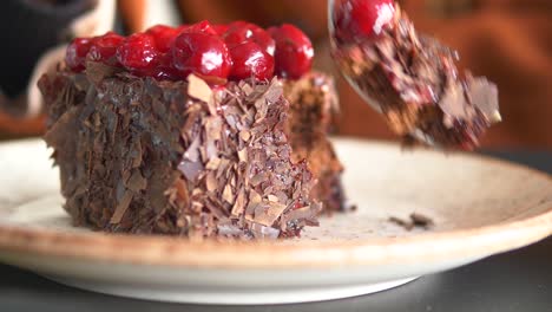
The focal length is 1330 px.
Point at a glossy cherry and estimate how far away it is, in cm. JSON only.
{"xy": [201, 54], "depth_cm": 36.4}
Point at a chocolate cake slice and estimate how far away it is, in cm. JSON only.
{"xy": [192, 149], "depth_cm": 36.3}
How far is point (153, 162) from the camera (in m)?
0.38
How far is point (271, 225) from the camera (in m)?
0.39
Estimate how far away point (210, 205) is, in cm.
37.1
